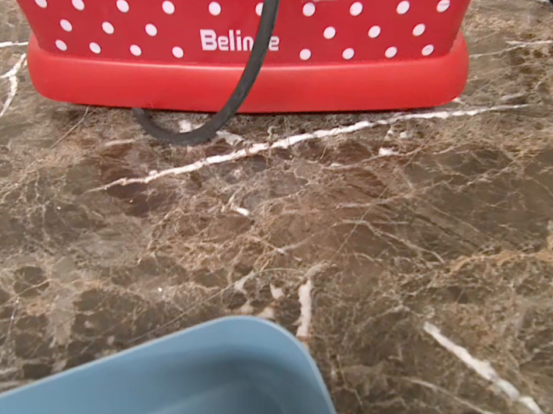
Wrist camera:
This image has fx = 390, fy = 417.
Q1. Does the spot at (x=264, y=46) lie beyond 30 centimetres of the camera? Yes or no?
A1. no

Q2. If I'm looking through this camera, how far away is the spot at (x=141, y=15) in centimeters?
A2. 20.4

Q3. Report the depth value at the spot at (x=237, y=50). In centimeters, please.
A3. 21.4

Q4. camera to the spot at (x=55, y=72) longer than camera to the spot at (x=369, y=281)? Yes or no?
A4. yes

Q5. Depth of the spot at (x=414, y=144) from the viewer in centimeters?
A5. 24.2

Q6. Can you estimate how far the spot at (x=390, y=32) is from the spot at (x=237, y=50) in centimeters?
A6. 8.2

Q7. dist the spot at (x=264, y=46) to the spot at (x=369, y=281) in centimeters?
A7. 11.2

